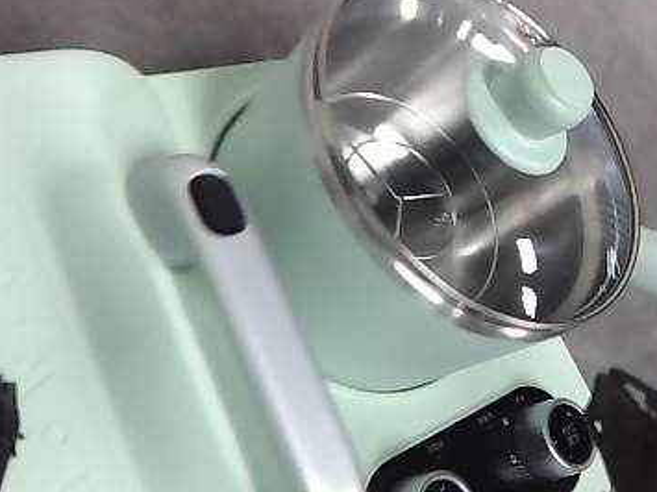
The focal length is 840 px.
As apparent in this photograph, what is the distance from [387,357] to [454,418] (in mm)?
72

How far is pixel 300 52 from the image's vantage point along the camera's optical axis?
0.31 meters

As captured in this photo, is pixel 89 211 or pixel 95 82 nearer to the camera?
pixel 89 211

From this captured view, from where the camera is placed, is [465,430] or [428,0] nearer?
[428,0]

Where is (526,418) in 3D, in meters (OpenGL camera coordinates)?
(0.089, -0.078, -0.387)

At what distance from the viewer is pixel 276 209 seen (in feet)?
1.01

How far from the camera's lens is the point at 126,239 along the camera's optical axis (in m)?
0.29

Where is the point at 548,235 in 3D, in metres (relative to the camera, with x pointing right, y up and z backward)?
(0.091, 0.004, -0.351)

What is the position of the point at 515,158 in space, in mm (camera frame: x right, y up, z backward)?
(67, 32, -302)

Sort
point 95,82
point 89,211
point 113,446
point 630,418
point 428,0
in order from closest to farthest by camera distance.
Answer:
point 630,418
point 113,446
point 89,211
point 95,82
point 428,0

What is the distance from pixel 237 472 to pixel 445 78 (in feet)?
0.58

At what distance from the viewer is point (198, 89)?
37.4cm

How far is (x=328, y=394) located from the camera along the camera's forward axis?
26.6cm

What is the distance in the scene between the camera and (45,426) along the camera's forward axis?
0.830 feet

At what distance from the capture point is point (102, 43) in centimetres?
42.5

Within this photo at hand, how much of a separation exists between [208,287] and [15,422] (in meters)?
0.14

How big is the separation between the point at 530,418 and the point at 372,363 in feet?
0.32

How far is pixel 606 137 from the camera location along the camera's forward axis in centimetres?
35.7

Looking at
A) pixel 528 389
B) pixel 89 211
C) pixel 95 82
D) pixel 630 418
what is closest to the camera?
pixel 630 418

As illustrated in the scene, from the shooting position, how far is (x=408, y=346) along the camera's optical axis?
311mm

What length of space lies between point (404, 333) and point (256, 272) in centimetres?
6.6

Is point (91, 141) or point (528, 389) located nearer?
point (91, 141)

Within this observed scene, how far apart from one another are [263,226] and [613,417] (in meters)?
0.21
